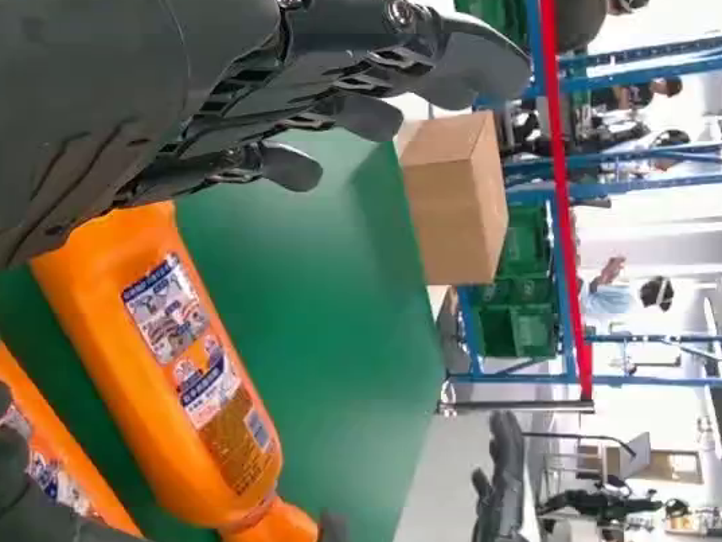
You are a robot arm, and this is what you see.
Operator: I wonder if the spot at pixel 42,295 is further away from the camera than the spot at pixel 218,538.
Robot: No.
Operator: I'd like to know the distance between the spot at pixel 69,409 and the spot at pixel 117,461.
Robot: 0.047 m.
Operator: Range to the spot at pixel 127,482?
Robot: 0.354 m.
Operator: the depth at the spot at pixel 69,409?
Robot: 0.325 m.
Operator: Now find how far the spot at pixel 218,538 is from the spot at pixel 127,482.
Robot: 0.098 m.
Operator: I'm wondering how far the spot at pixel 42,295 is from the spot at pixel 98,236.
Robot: 0.049 m.
